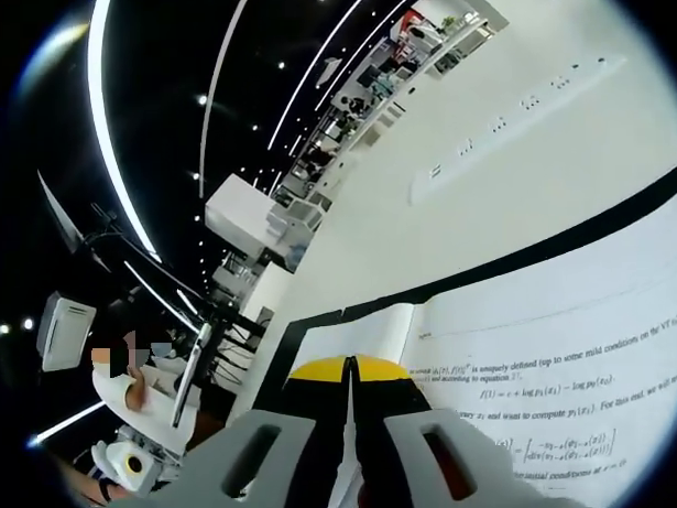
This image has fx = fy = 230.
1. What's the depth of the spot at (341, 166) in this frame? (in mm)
2389 mm
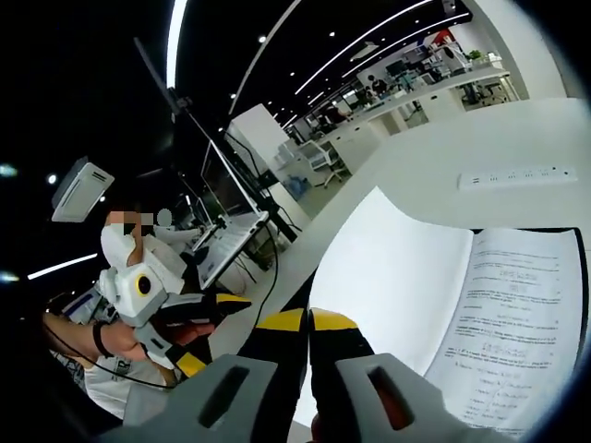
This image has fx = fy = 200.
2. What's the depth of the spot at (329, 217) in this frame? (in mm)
571 mm
